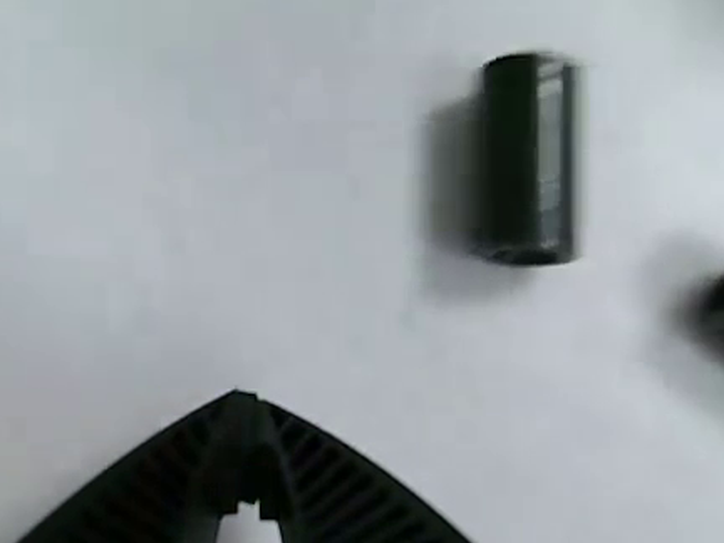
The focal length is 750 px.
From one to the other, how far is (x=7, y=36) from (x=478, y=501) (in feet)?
0.422

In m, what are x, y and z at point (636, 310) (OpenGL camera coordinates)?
(0.052, -0.008, -0.149)

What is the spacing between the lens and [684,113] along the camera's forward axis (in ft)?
0.520

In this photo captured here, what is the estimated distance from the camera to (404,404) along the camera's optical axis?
5.54 inches

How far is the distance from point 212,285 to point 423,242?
0.136ft

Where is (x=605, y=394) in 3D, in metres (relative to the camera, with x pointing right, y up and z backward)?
(0.045, -0.023, -0.145)

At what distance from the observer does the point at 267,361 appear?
0.140 metres

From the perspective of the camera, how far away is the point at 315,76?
0.153 m

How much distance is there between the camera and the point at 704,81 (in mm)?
160

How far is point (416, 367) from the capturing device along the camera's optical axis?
0.142 metres

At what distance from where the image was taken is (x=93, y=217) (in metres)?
0.143

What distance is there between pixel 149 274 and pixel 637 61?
0.348ft

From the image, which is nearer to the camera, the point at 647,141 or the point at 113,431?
the point at 113,431

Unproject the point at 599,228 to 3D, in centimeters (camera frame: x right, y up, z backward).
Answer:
(4.6, 0.8, -15.2)

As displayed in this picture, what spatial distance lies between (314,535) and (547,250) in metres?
0.067

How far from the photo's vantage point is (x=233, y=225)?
145 mm

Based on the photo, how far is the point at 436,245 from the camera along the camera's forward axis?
148 mm

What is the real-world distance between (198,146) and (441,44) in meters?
0.053

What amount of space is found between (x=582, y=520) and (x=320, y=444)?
0.056 meters
